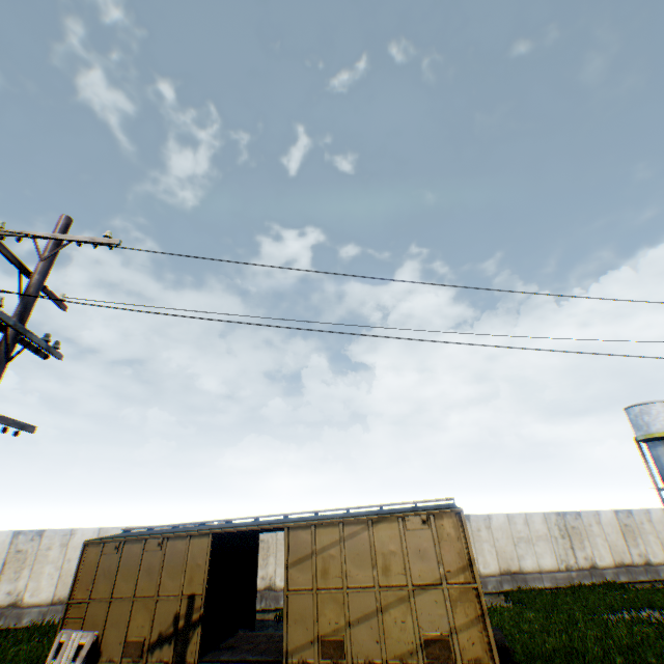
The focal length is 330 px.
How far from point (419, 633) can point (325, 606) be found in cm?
243

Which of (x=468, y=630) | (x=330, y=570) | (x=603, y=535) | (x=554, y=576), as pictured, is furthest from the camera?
(x=603, y=535)

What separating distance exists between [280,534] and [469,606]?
11828 mm

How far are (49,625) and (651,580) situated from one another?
3127 centimetres

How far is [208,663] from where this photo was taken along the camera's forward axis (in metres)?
8.94

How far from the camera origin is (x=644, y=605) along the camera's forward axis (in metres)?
15.1

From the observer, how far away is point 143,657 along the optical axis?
372 inches

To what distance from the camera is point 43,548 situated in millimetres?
15617

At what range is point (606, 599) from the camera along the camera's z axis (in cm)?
1502

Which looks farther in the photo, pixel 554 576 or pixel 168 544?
pixel 554 576

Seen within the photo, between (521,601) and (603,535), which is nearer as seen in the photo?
(521,601)

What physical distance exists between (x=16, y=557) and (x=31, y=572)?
3.37 ft

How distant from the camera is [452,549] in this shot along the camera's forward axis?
863 cm

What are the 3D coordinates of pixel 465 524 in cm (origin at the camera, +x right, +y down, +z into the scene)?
(352, 509, 877)

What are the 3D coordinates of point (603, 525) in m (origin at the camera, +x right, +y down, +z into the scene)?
(16.57, 11.82, 20.28)

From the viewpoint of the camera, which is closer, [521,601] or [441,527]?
[441,527]

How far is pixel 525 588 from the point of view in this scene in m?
17.1

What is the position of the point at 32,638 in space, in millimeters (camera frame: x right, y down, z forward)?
(-10917, 11182, 12109)

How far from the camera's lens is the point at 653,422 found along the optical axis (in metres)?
32.1

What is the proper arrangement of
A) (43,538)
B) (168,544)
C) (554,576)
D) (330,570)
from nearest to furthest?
(330,570) → (168,544) → (43,538) → (554,576)

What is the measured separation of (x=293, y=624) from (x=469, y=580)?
4766 mm

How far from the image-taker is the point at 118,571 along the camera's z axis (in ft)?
35.8

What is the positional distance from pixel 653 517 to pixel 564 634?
1646cm
